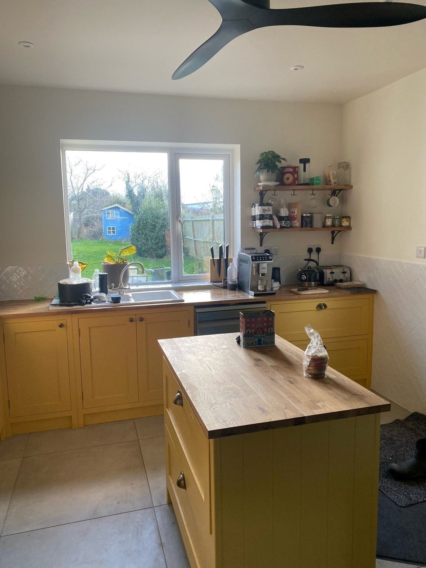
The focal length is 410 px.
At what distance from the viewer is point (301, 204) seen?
154 inches

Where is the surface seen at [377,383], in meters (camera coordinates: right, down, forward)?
(1.43, 0.87, 3.62)

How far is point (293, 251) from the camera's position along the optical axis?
397 centimetres

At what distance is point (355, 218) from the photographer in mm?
3842

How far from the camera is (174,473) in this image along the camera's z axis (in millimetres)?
1995

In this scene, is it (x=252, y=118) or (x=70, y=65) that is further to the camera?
(x=252, y=118)

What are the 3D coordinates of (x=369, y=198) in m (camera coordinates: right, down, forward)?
(1.37, -0.75, 3.62)

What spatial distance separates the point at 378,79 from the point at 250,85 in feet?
3.22

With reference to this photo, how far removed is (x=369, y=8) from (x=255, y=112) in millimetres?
2350

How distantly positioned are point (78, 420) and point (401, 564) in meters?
2.22

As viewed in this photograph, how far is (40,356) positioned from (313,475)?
2.19 m

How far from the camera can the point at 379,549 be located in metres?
1.90

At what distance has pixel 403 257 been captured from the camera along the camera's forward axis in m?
3.25

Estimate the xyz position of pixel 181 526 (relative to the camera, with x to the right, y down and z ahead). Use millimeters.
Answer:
(-143, 1099, 1877)

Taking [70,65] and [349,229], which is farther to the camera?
[349,229]

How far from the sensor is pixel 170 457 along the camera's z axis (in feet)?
6.77

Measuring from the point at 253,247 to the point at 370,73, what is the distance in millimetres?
1614

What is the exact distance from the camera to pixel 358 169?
3.75 meters

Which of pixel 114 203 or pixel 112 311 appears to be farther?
pixel 114 203

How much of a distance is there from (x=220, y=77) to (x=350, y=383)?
251cm

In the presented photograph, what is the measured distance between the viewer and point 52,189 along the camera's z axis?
333 cm
